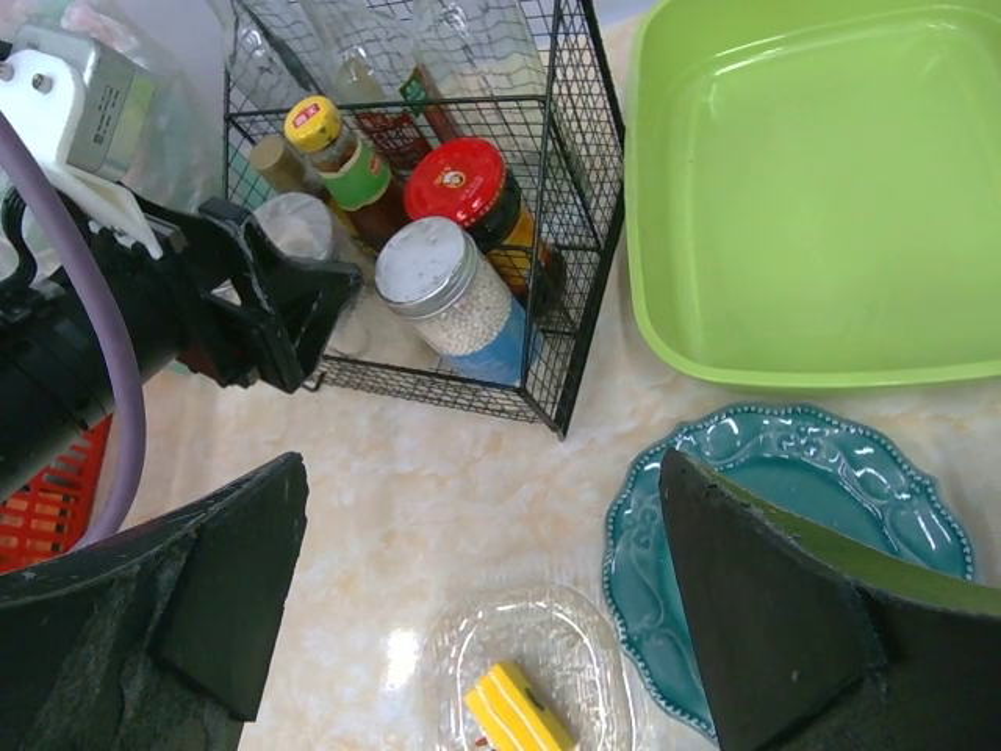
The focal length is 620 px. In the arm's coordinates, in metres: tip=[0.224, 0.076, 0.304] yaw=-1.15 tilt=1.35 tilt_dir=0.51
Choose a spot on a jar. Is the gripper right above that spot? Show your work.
Jar: at (435, 280)
Where the gripper would land: (653, 597)
Gap right in the image ≈ -0.071 m
Gap up in the image ≈ 0.138 m
Image right, in the arm's axes = (cos(yaw), sin(yaw)) = (cos(-1.15), sin(-1.15)) = (0.408, -0.913)
Image up, in the arm's axes = (-sin(yaw), cos(yaw)) = (0.913, 0.408)
Move = gap right × image right + gap up × image up = -0.071 × (0.408, -0.913) + 0.138 × (0.913, 0.408) = (0.097, 0.121) m
Goal = tip + move = (0.224, 0.076) + (0.097, 0.121) = (0.321, 0.197) m
Distance to move = √(0.097² + 0.121²) = 0.155 m
Lined up (within 0.02 m)? 0.155 ≥ 0.02, so no
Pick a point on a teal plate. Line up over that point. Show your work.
Teal plate: at (825, 468)
Where the gripper would land: (653, 597)
Gap right in the image ≈ 0.112 m
Gap up in the image ≈ 0.070 m
Image right, in the arm's axes = (cos(yaw), sin(yaw)) = (cos(-1.15), sin(-1.15)) = (0.408, -0.913)
Image up, in the arm's axes = (-sin(yaw), cos(yaw)) = (0.913, 0.408)
Move = gap right × image right + gap up × image up = 0.112 × (0.408, -0.913) + 0.070 × (0.913, 0.408) = (0.110, -0.074) m
Goal = tip + move = (0.224, 0.076) + (0.110, -0.074) = (0.334, 0.002) m
Distance to move = √(0.110² + (-0.074)²) = 0.133 m
Lined up before moving (within 0.02 m)? 0.133 ≥ 0.02, so no
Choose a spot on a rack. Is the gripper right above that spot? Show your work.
Rack: at (557, 136)
Where the gripper would land: (653, 597)
Gap right in the image ≈ -0.008 m
Gap up in the image ≈ 0.238 m
Image right, in the arm's axes = (cos(yaw), sin(yaw)) = (cos(-1.15), sin(-1.15)) = (0.408, -0.913)
Image up, in the arm's axes = (-sin(yaw), cos(yaw)) = (0.913, 0.408)
Move = gap right × image right + gap up × image up = -0.008 × (0.408, -0.913) + 0.238 × (0.913, 0.408) = (0.214, 0.104) m
Goal = tip + move = (0.224, 0.076) + (0.214, 0.104) = (0.438, 0.180) m
Distance to move = √(0.214² + 0.104²) = 0.238 m
Lined up (within 0.02 m)? 0.238 ≥ 0.02, so no
